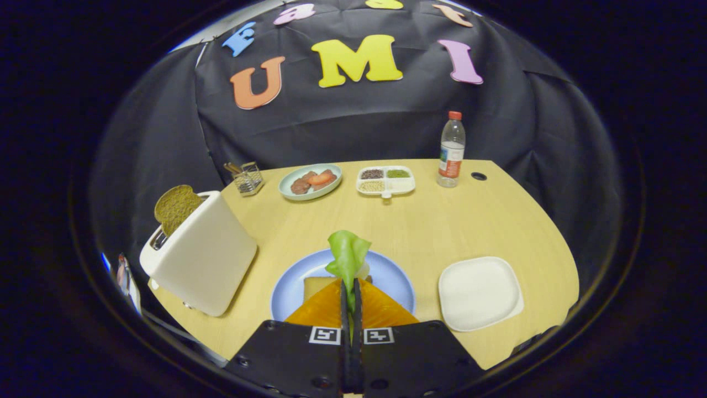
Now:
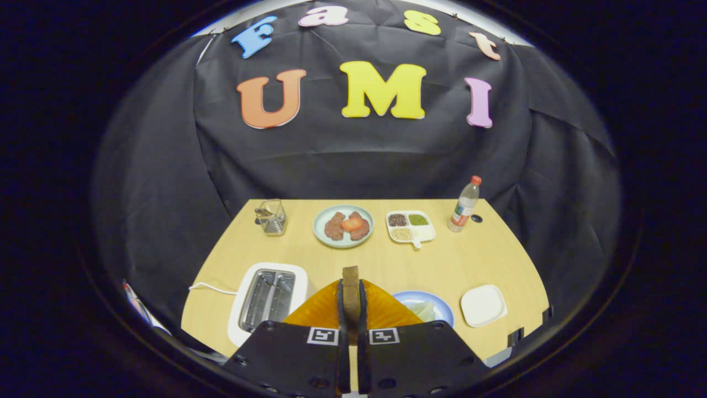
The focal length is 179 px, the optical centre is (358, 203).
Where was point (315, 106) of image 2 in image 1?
[295, 83]
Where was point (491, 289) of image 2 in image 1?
[499, 266]
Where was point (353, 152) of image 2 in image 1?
[334, 118]
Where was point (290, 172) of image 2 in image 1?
[278, 144]
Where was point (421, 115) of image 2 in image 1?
[398, 76]
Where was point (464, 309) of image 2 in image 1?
[447, 289]
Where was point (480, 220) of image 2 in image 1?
[484, 178]
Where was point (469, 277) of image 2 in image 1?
[461, 241]
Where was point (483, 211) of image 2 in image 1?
[489, 170]
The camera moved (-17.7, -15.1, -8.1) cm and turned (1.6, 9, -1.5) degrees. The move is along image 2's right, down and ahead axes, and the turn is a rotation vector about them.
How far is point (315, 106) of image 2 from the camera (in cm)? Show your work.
Match in image 1: (295, 83)
Lens distortion: too large to triangulate
Depth by eye ≈ 62.9 cm
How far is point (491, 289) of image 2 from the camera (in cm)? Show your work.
Match in image 1: (499, 266)
Lens distortion: too large to triangulate
Depth by eye ≈ 33.6 cm
